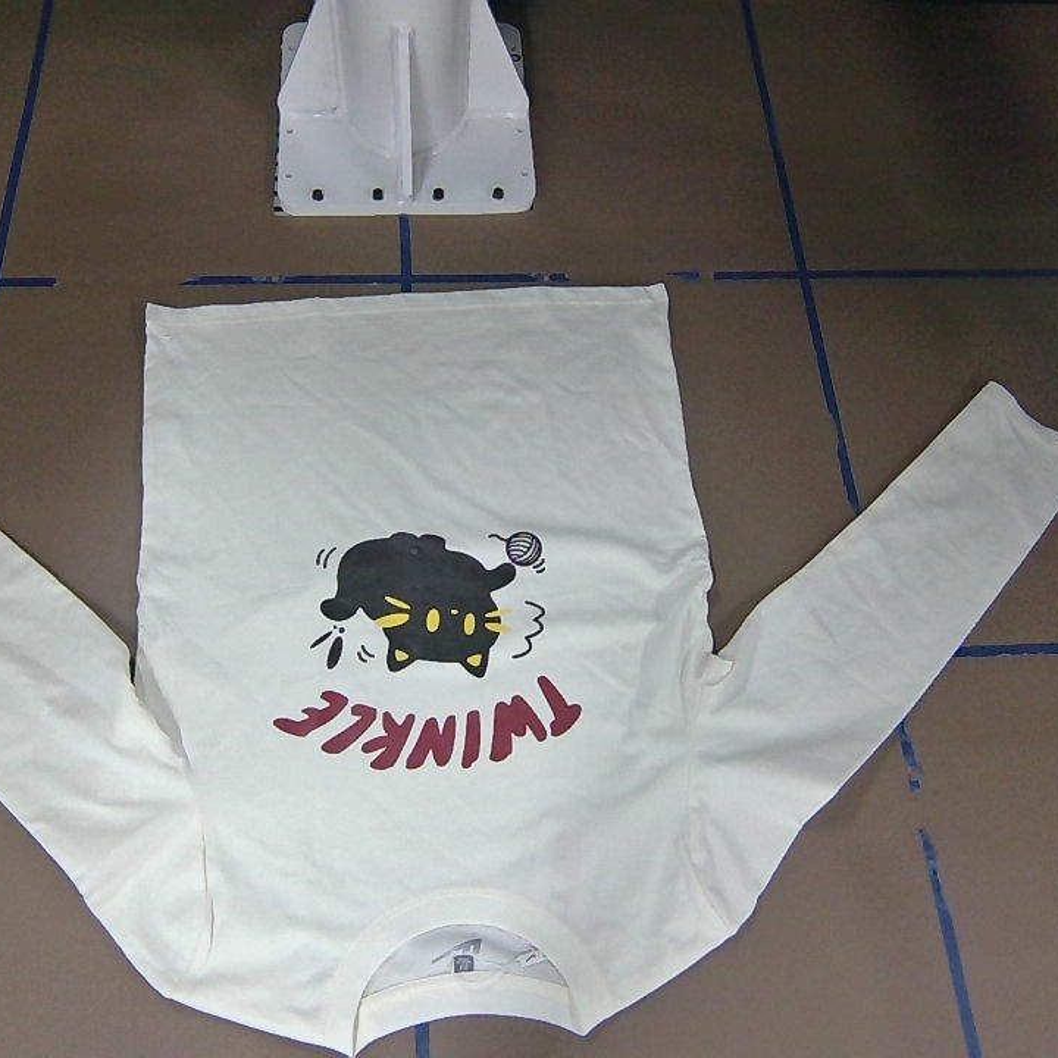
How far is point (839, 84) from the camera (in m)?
1.138
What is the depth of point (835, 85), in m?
1.136
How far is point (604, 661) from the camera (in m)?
0.842
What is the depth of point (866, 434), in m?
0.956
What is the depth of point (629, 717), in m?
0.816
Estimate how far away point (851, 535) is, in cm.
89.6
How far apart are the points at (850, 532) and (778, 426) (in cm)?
12.3
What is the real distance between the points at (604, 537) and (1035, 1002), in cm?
47.8
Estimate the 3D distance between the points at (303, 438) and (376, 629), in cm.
19.6
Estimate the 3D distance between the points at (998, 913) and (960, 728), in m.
0.144
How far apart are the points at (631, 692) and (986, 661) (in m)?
0.307
